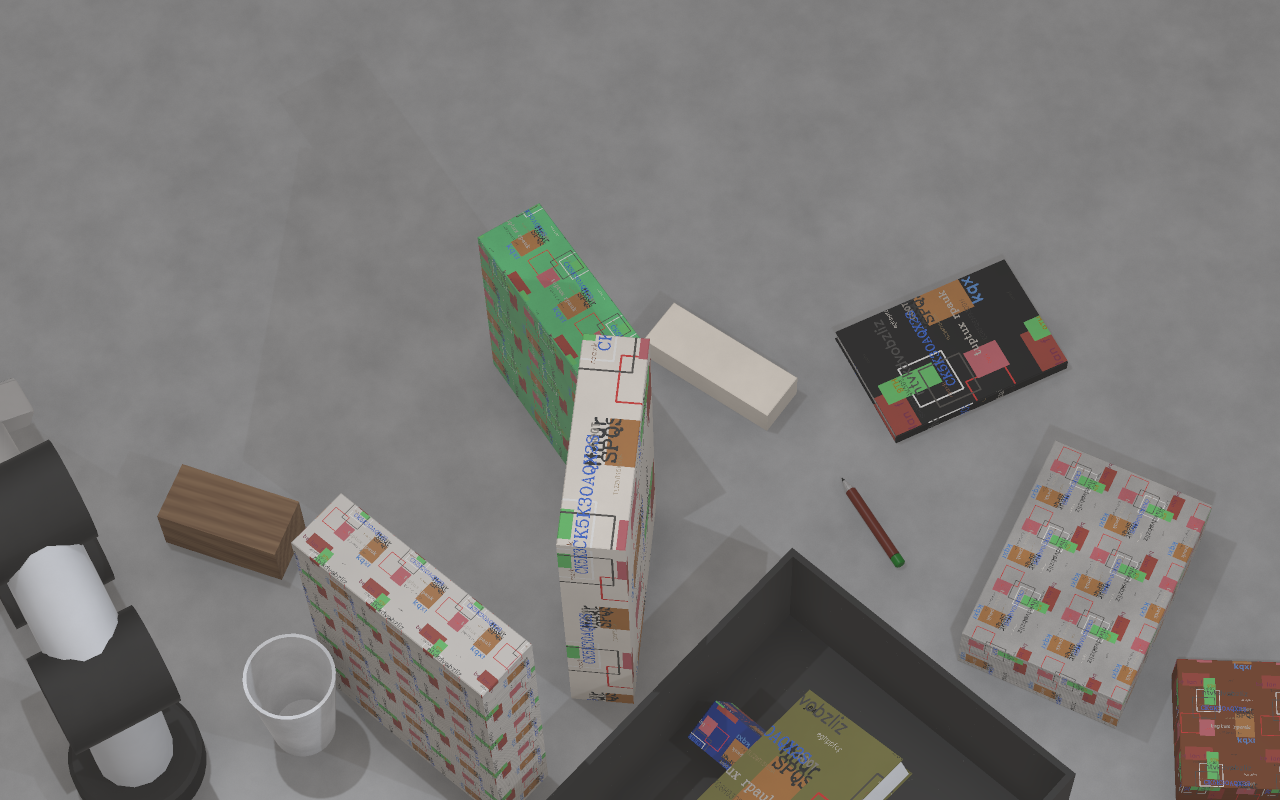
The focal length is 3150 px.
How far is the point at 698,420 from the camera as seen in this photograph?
2.807 meters

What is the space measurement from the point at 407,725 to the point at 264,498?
25.0 cm

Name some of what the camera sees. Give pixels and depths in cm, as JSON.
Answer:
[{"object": "block", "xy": [721, 366], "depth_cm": 279.9}, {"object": "box", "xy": [607, 517], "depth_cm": 242.6}]

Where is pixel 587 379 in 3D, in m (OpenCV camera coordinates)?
(-0.041, -0.016, 2.483)

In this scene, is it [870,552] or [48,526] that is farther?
[870,552]

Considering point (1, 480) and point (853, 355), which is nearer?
point (1, 480)

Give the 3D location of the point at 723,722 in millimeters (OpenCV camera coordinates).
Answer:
(69, 267, 2608)

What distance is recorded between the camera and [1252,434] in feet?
9.152

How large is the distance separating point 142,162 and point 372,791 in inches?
26.49

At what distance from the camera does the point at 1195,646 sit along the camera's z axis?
2.694 metres

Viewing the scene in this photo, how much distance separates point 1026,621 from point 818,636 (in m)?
0.181

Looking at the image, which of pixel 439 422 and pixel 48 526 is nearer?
pixel 48 526

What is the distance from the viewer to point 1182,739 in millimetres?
2614

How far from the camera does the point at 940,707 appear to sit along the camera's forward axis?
260.9 centimetres

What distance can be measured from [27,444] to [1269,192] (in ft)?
3.790

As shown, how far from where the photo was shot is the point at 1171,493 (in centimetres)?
269.9

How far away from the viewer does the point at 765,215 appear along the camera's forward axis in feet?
9.538

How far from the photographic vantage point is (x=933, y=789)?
263.4 cm
